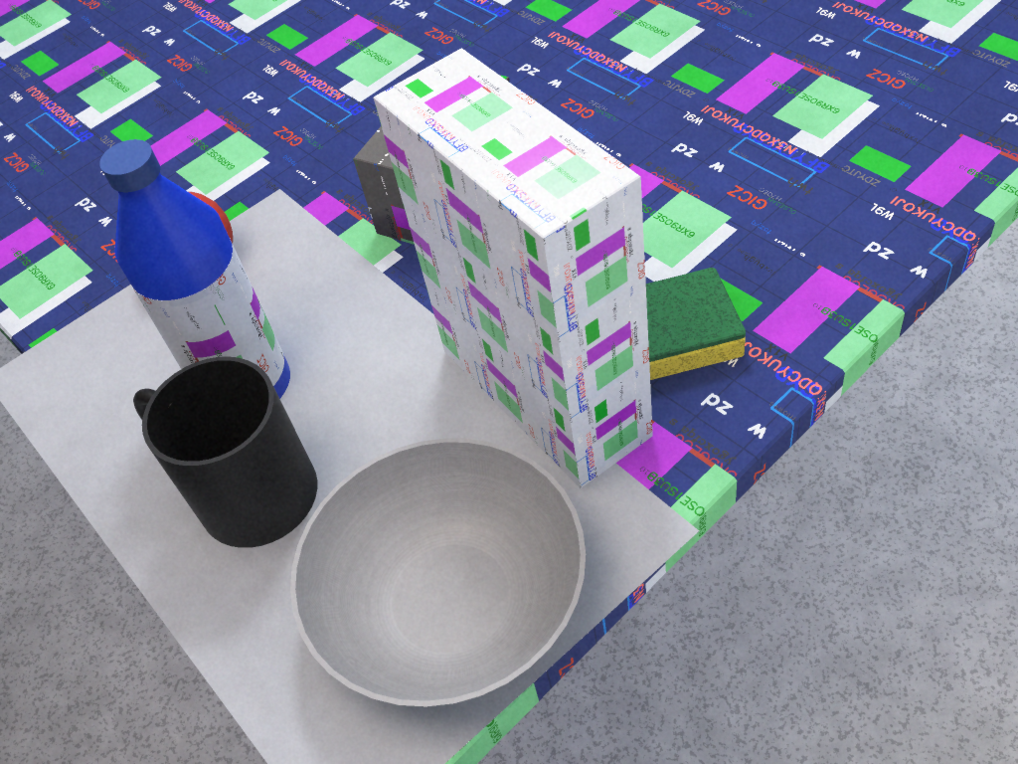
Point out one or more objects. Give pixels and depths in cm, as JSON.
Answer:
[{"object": "bowl", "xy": [437, 572], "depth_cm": 64.8}, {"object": "bottle", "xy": [186, 268], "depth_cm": 63.5}]

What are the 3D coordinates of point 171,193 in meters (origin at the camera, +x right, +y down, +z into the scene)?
(-0.197, -0.110, 0.625)

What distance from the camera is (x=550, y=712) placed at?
144.6 cm

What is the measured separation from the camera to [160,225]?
0.622 metres

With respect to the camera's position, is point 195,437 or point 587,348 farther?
point 195,437

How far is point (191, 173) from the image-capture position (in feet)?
3.028

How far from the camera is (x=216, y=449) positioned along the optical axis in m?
0.709

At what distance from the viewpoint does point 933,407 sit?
5.458 ft

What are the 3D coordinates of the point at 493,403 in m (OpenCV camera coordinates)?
(-0.010, 0.014, 0.727)

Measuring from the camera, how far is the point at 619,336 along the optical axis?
23.47 inches

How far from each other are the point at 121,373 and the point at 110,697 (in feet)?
3.057

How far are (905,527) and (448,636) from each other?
1106 millimetres

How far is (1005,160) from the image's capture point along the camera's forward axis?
0.804m

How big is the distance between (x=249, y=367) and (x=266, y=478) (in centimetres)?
6.9

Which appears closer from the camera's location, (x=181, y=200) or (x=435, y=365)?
(x=181, y=200)

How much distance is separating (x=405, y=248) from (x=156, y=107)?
12.88 inches

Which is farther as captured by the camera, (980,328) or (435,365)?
(980,328)

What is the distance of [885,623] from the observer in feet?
4.795
